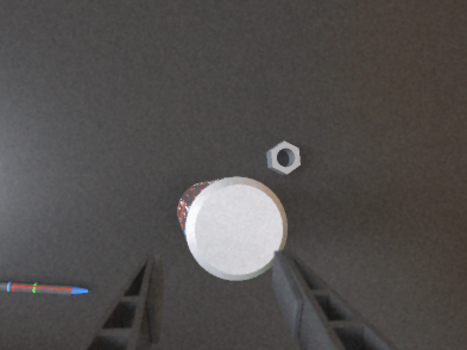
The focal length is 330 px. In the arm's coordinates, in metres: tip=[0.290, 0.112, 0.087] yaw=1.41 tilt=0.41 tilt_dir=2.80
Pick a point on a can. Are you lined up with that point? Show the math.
Can: pixel (233, 226)
Going straight down, the gripper lands at: (197, 236)
Gap right in the image ≈ 0.018 m
Gap up in the image ≈ 0.004 m
Image right, in the arm's axes = (cos(yaw), sin(yaw)) = (cos(1.41), sin(1.41)) = (0.160, 0.987)
Image up, in the arm's axes = (-sin(yaw), cos(yaw)) = (-0.987, 0.160)
Move = gap right * image right + gap up * image up = 0.018 * (0.160, 0.987) + 0.004 * (-0.987, 0.160) = (-0.001, 0.018) m
Target = tip + move = (0.290, 0.112) + (-0.001, 0.018) = (0.289, 0.130) m
Distance to move = sqrt((-0.001)^2 + 0.018^2) = 0.018 m
Lined up (within 0.02 m)? 0.018 < 0.02, so yes
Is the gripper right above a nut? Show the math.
Nut: pixel (291, 158)
Going straight down, the gripper lands at: (197, 236)
Gap right in the image ≈ 0.100 m
Gap up in the image ≈ 0.048 m
Image right, in the arm's axes = (cos(yaw), sin(yaw)) = (cos(1.41), sin(1.41)) = (0.160, 0.987)
Image up, in the arm's axes = (-sin(yaw), cos(yaw)) = (-0.987, 0.160)
Move = gap right * image right + gap up * image up = 0.100 * (0.160, 0.987) + 0.048 * (-0.987, 0.160) = (-0.031, 0.106) m
Target = tip + move = (0.290, 0.112) + (-0.031, 0.106) = (0.259, 0.218) m
Distance to move = sqrt((-0.031)^2 + 0.106^2) = 0.110 m
Lined up (within 0.02 m)? 0.110 >= 0.02, so no
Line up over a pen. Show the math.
Pen: pixel (36, 287)
Going straight down, the gripper lands at: (197, 236)
Gap right in the image ≈ -0.127 m
Gap up in the image ≈ -0.056 m
Image right, in the arm's axes = (cos(yaw), sin(yaw)) = (cos(1.41), sin(1.41)) = (0.160, 0.987)
Image up, in the arm's axes = (-sin(yaw), cos(yaw)) = (-0.987, 0.160)
Move = gap right * image right + gap up * image up = -0.127 * (0.160, 0.987) + (-0.056) * (-0.987, 0.160) = (0.035, -0.134) m
Target = tip + move = (0.290, 0.112) + (0.035, -0.134) = (0.325, -0.022) m
Distance to move = sqrt(0.035^2 + (-0.134)^2) = 0.138 m
Lined up before the move (within 0.02 m)? 0.138 >= 0.02, so no
